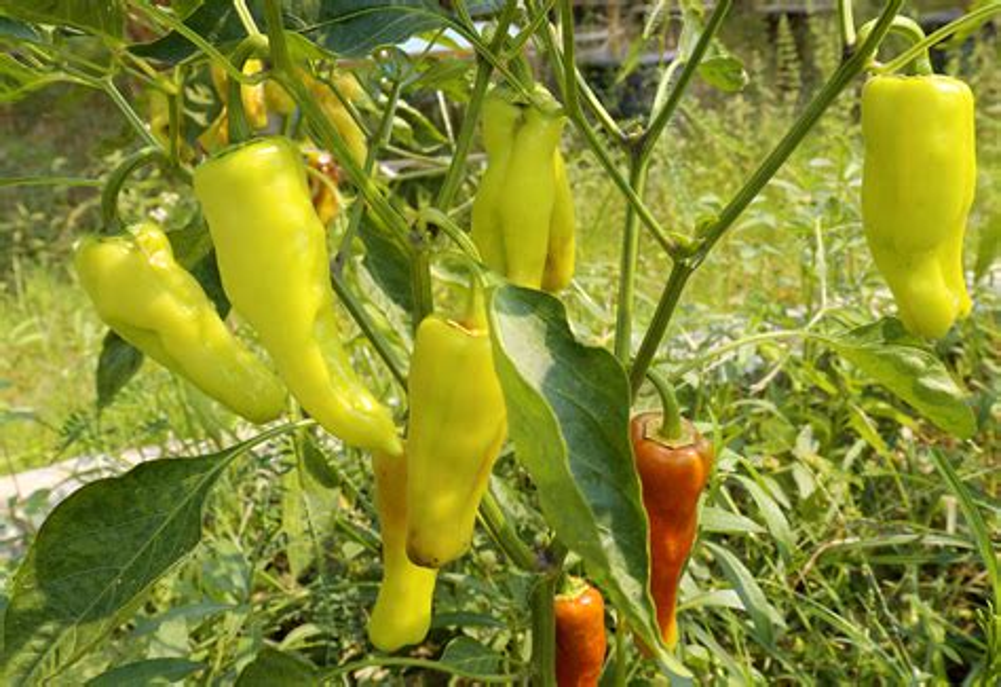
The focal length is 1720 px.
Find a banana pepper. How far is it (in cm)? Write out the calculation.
Pixel: (288, 282)
Opposite edges: (229, 151), (364, 447)
Size in the image = sqrt((364 - 229)^2 + (447 - 151)^2) = 325 px
Actual size ≈ 11.1 cm
Depth = focal length * actual size / size in the image = 1720 * 11.1 / 325 = 58.7 cm
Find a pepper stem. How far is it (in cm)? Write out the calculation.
Pixel: (237, 91)
Opposite edges: (233, 142), (248, 39)
Size in the image = sqrt((248 - 233)^2 + (142 - 39)^2) = 104 px
Actual size ≈ 3.6 cm
Depth = focal length * actual size / size in the image = 1720 * 3.6 / 104 = 59.5 cm
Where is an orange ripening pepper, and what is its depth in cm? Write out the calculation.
Pixel: (670, 506)
Opposite edges: (659, 413), (672, 647)
Size in the image = sqrt((672 - 659)^2 + (647 - 413)^2) = 234 px
Actual size ≈ 9.7 cm
Depth = focal length * actual size / size in the image = 1720 * 9.7 / 234 = 71.3 cm
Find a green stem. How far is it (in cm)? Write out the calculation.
Pixel: (630, 263)
Opposite edges: (621, 360), (636, 151)
Size in the image = sqrt((636 - 621)^2 + (360 - 151)^2) = 210 px
Actual size ≈ 8.5 cm
Depth = focal length * actual size / size in the image = 1720 * 8.5 / 210 = 69.6 cm
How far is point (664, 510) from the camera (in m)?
0.71
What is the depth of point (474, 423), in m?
0.61
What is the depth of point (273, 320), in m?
0.59
